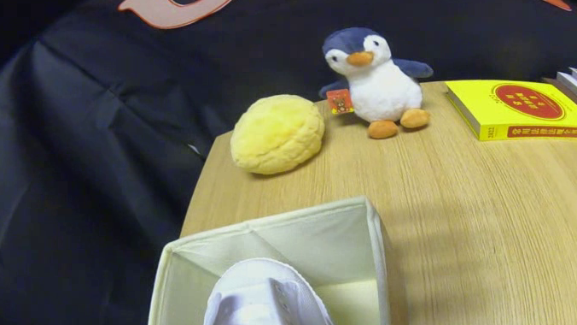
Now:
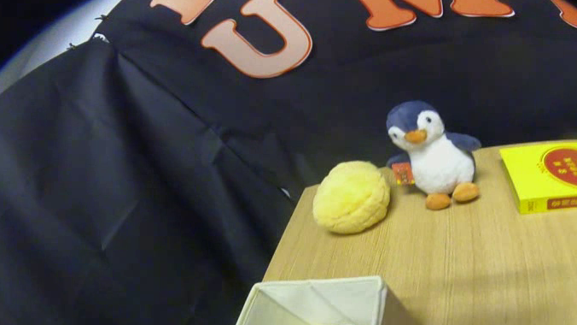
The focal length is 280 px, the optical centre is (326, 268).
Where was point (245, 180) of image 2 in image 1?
[145, 141]
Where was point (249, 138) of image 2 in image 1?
[150, 93]
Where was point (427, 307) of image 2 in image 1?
[399, 241]
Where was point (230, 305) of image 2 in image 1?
[148, 286]
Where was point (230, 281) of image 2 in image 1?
[143, 261]
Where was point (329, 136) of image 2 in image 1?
[246, 83]
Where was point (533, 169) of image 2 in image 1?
[486, 99]
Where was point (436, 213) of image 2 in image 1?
[382, 142]
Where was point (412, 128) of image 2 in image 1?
[357, 50]
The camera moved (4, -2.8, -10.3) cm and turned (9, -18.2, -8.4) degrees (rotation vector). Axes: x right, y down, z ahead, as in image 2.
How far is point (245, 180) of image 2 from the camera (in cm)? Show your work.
Match in image 1: (145, 141)
Lens distortion: too large to triangulate
Depth: about 98.3 cm
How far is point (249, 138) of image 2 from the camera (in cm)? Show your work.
Match in image 1: (150, 93)
Lens distortion: too large to triangulate
Depth: about 89.2 cm
